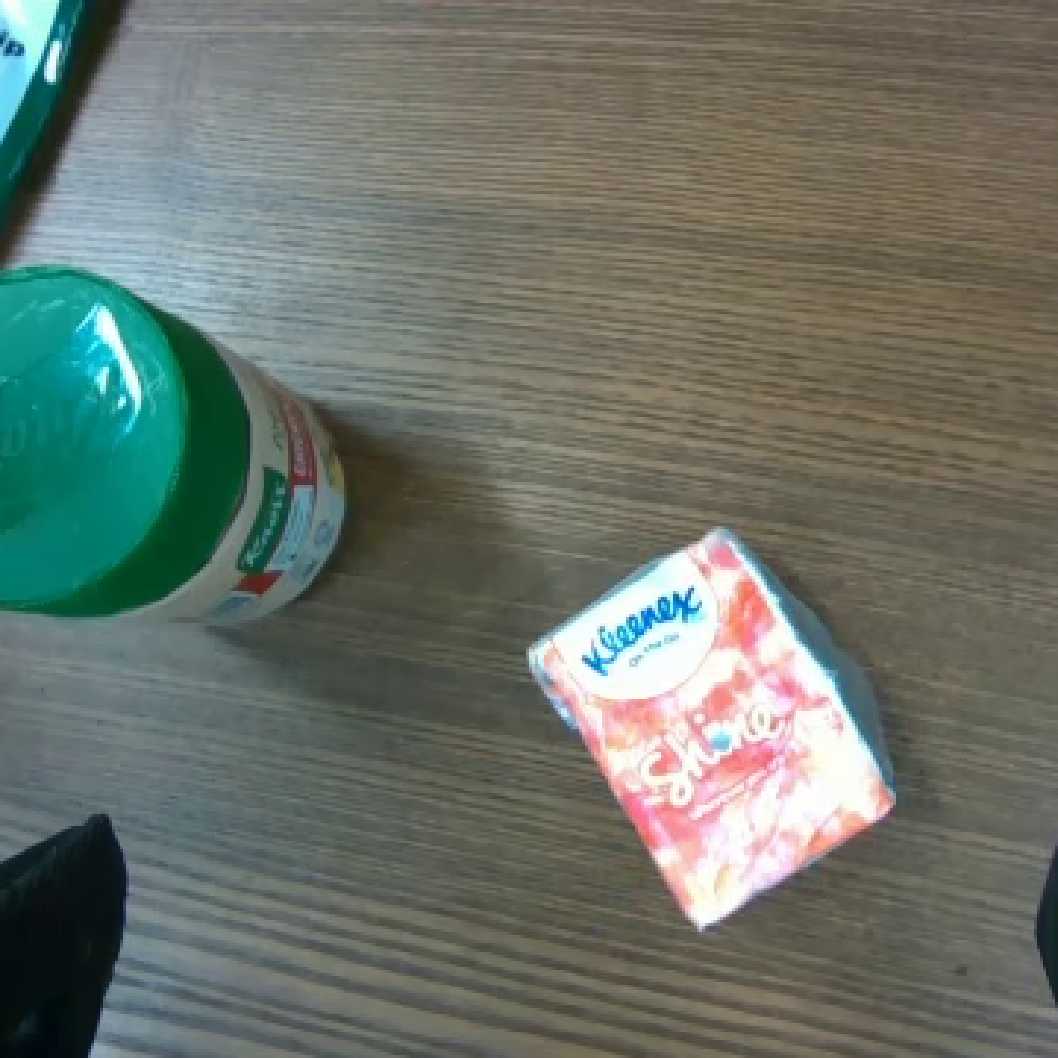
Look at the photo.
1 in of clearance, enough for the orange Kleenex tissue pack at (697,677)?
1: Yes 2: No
2: No
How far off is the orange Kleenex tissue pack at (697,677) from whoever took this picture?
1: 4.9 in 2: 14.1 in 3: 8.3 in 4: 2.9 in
3: 8.3 in
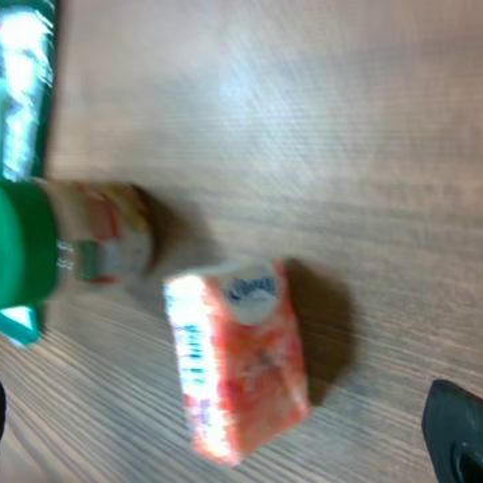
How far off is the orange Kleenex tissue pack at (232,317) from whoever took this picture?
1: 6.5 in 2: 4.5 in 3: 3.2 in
1: 6.5 in
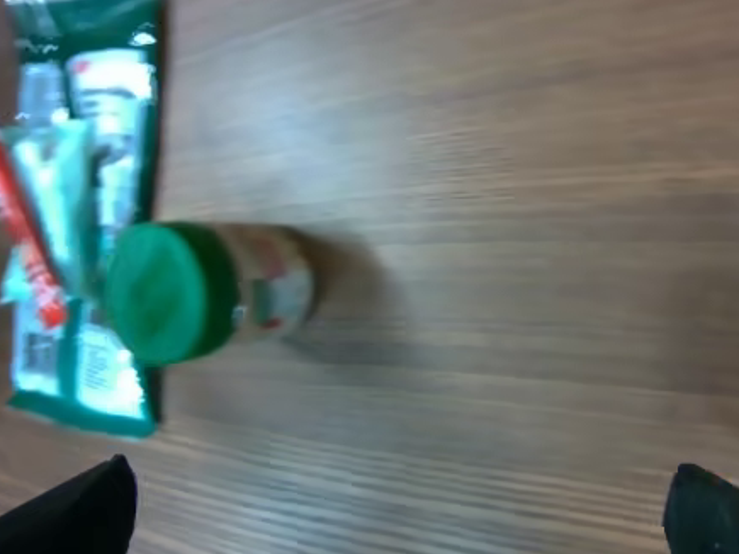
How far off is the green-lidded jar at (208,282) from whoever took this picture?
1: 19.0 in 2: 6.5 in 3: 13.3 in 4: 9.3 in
4: 9.3 in
